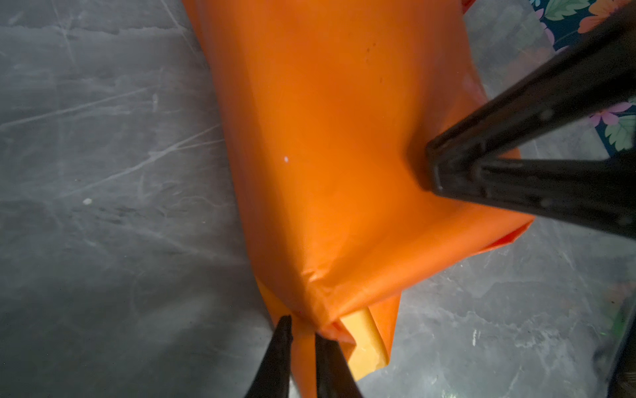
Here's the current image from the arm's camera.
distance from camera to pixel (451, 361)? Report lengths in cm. The depth is 16.4 cm.
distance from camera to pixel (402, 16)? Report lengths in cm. The depth is 9.6 cm.
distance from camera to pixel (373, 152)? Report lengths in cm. The depth is 7.9 cm.
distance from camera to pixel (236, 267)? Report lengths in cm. The depth is 12.4 cm.
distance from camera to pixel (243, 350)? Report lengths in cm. The depth is 11.6 cm.
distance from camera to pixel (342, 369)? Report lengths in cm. The depth is 6.5 cm.
